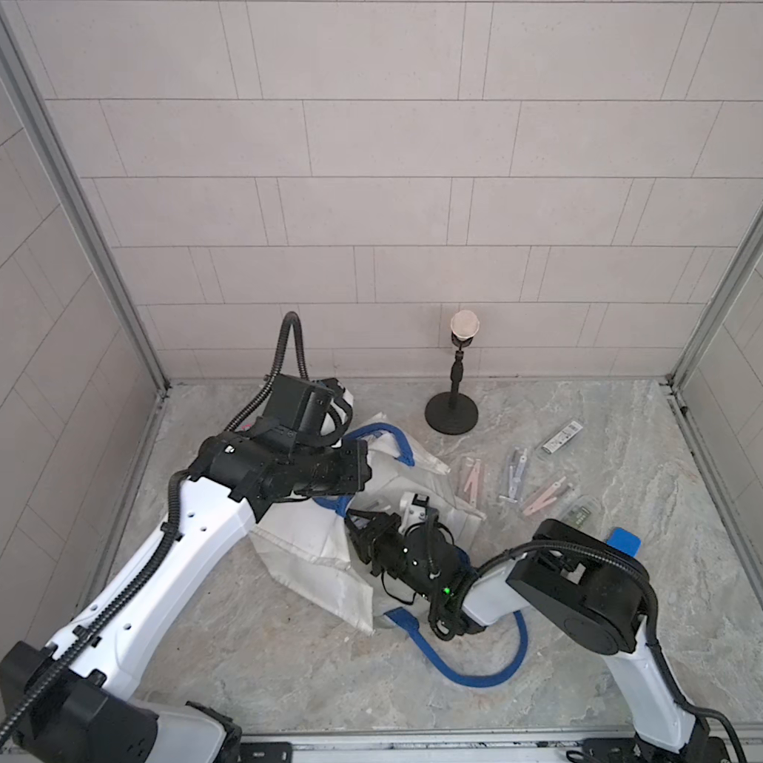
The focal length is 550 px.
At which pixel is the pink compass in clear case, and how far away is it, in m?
(542, 501), 1.016 m
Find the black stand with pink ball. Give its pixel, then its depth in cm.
(454, 411), 115.2 cm
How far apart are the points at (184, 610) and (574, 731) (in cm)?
61.9
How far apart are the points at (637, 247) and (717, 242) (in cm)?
14.7
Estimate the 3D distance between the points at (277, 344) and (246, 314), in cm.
59.9
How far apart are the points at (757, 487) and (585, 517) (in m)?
0.327
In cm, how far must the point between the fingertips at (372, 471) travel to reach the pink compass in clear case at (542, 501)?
40.5
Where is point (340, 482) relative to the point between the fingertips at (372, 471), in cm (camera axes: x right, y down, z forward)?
-3.4, 0.5, -9.5
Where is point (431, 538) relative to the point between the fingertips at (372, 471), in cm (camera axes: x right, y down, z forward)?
8.0, 8.9, -1.7
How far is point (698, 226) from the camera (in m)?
0.984
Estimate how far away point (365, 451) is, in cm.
66.4
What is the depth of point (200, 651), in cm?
85.0
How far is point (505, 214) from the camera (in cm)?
96.3
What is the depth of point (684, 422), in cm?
119.6
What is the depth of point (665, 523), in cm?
99.6
